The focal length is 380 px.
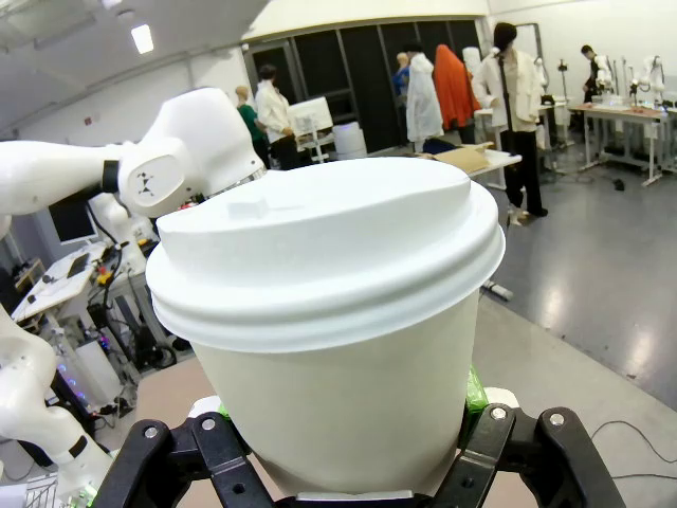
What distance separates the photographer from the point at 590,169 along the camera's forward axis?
391.8 cm

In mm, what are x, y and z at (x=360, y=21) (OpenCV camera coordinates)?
(371, -4119, 5699)

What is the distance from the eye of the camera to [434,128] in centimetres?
348.4

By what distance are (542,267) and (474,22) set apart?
624.9 cm

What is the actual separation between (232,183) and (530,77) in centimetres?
289.6

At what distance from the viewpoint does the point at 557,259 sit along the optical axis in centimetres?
240.3

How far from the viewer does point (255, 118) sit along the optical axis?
4267 millimetres

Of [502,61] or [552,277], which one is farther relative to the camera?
[502,61]

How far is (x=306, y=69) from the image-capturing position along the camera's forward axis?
5.80 metres

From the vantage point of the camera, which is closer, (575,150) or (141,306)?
(141,306)

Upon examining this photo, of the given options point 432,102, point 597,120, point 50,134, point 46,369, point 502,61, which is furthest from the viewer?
point 50,134

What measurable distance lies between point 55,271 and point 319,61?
5.21 m

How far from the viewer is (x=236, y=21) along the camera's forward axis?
14.095ft

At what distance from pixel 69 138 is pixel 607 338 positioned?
6833 millimetres

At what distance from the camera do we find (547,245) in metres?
2.62

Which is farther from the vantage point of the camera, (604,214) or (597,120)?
(597,120)

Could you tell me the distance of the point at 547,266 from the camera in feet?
7.78

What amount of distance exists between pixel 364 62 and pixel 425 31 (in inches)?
54.30

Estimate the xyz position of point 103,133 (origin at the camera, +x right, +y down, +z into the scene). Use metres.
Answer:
(-3.675, -2.019, 5.019)

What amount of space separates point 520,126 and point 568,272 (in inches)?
47.40

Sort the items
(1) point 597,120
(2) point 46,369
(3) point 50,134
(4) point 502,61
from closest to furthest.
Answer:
(2) point 46,369 → (4) point 502,61 → (1) point 597,120 → (3) point 50,134

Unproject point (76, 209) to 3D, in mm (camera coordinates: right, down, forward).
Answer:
(-2000, -414, 2459)

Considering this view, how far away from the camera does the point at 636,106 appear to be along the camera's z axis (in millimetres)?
3289
